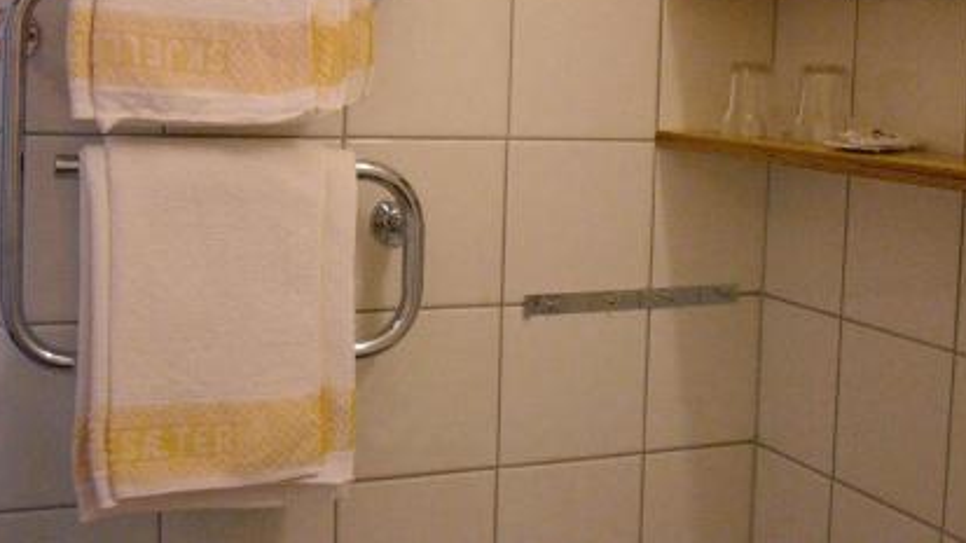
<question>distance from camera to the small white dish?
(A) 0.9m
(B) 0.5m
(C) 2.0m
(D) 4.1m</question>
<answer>C</answer>
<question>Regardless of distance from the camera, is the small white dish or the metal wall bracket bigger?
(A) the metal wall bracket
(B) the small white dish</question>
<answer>A</answer>
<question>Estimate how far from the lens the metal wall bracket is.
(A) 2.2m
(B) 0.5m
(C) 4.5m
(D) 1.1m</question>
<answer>A</answer>
